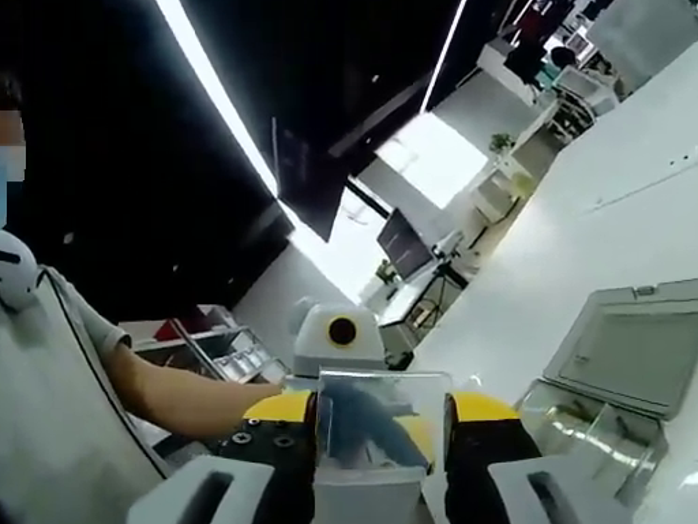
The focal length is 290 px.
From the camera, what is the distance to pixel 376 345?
229 mm

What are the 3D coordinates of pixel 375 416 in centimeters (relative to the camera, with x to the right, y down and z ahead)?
(0.9, 5.9, 9.8)

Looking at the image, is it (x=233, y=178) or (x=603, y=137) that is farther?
(x=233, y=178)

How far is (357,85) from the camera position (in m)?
3.26

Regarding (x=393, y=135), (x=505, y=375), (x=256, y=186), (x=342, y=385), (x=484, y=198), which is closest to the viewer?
(x=342, y=385)

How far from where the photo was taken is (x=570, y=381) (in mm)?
194

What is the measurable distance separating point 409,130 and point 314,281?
10.572ft

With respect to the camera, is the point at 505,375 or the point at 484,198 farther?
the point at 484,198

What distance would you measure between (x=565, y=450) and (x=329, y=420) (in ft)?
0.77

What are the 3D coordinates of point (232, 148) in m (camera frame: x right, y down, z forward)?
(-1.230, -1.179, 2.662)

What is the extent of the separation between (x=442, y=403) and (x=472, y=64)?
6.45 m

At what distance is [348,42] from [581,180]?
9.920 feet

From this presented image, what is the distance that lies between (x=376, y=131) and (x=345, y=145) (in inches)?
37.87

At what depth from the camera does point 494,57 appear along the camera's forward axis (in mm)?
3888

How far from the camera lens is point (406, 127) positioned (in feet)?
15.97

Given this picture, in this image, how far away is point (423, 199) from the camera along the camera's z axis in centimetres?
467.4

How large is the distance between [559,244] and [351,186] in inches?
31.85

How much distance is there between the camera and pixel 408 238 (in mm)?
1007

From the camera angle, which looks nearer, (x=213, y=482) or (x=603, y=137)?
(x=213, y=482)

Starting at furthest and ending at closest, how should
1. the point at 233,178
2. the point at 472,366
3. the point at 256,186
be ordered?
the point at 256,186 > the point at 233,178 > the point at 472,366

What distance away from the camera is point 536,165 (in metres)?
3.12

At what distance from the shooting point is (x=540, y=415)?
21.5 centimetres

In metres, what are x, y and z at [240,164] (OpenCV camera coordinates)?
(-1.229, -1.088, 2.943)
